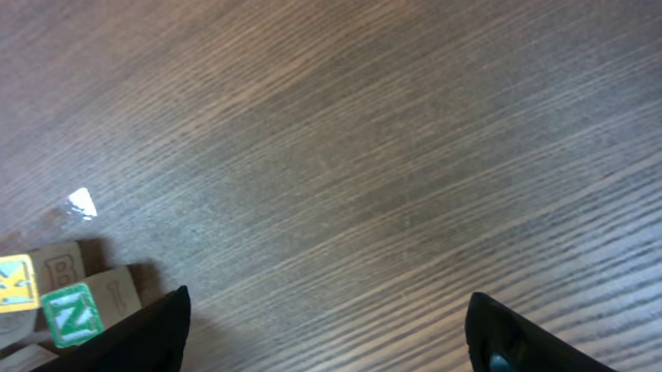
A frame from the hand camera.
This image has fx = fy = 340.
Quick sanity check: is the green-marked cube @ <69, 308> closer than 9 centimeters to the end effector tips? No
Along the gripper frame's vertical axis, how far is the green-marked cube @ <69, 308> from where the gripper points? Down: 5.8 centimeters
